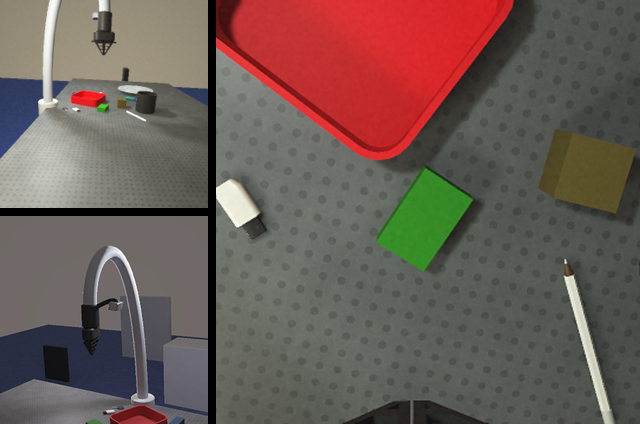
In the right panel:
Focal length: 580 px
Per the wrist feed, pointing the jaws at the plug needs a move up.
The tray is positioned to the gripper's left.
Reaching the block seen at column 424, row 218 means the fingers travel 0.009 m to the right, 0.007 m up and 0.226 m forward.
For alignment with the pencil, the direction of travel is right.
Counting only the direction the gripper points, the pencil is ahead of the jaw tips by 0.242 m.
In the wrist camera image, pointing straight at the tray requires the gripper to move up.
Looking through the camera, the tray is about 0.373 m away.
